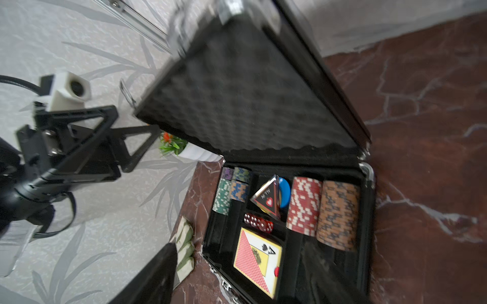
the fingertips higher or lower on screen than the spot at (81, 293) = higher
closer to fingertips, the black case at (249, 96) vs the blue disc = black case
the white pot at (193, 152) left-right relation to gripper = left
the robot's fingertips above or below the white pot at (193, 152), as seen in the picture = below
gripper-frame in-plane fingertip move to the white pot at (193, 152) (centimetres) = left by 11.5, down by 10.4
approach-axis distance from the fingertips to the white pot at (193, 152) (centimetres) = 32.3
